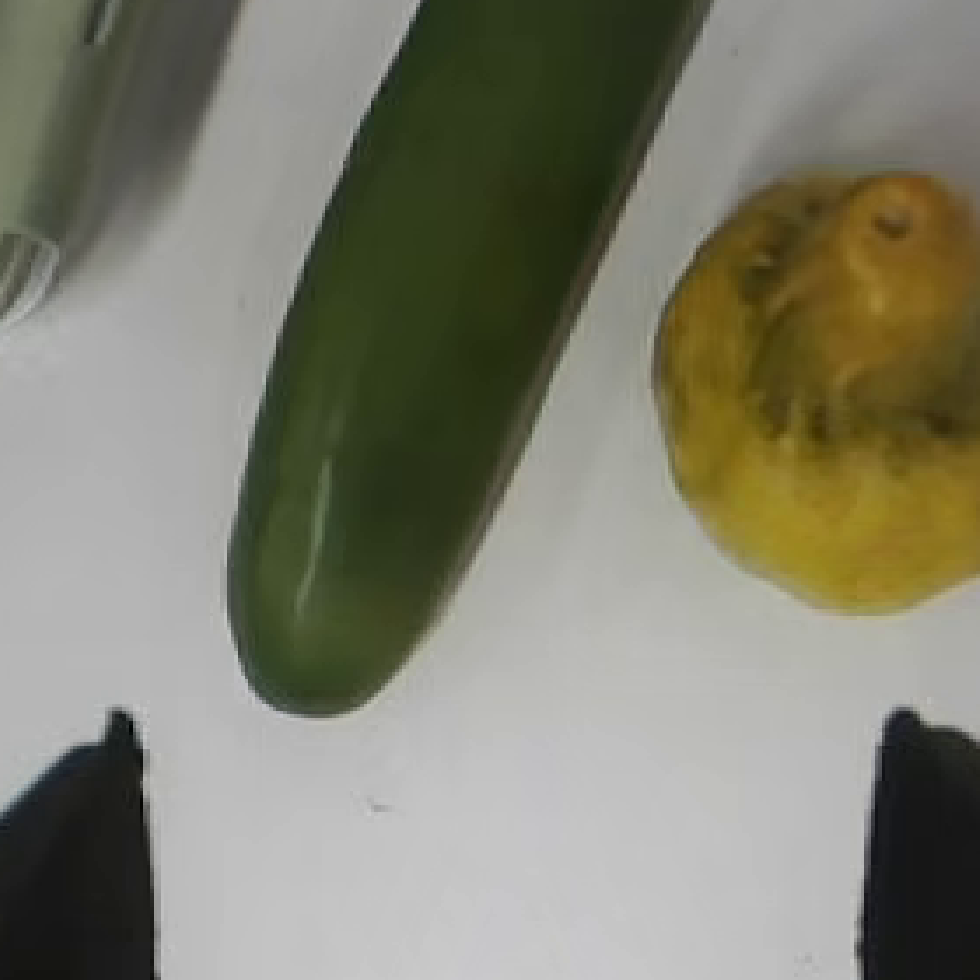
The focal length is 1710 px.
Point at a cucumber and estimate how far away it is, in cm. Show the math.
Position in the image: (519, 103)
Edge pixels: (336, 186), (581, 288)
Size in the image = √((581 − 336)² + (288 − 186)²) = 265 px
Real size ≈ 4.6 cm
Distance from the camera = focal length × real size / size in the image = 1710 × 4.6 / 265 = 29.7 cm
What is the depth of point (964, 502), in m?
0.26
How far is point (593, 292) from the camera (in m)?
0.32
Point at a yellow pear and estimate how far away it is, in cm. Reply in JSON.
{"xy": [869, 383], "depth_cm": 24.4}
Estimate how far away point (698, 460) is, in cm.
27.4
